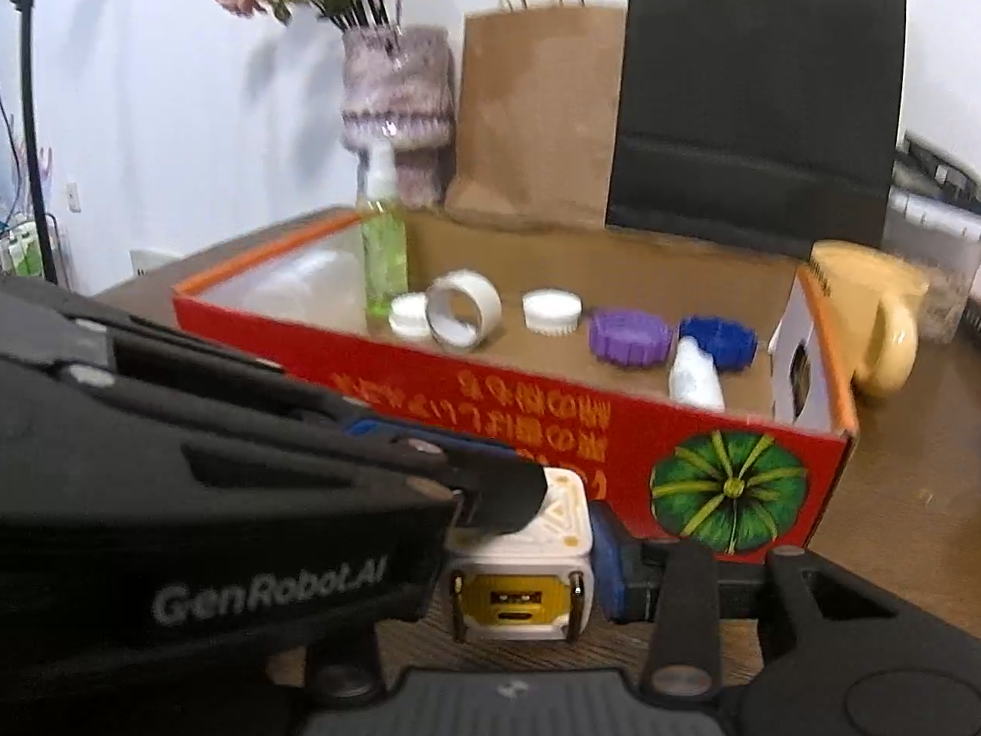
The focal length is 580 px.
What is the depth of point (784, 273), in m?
0.365
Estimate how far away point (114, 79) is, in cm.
96.6
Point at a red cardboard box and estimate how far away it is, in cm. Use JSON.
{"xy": [744, 479], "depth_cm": 19.4}
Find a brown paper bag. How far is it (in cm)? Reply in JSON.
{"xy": [542, 71], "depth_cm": 54.4}
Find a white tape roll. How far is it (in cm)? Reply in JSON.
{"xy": [456, 332], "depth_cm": 38.0}
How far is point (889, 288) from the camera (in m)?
0.325
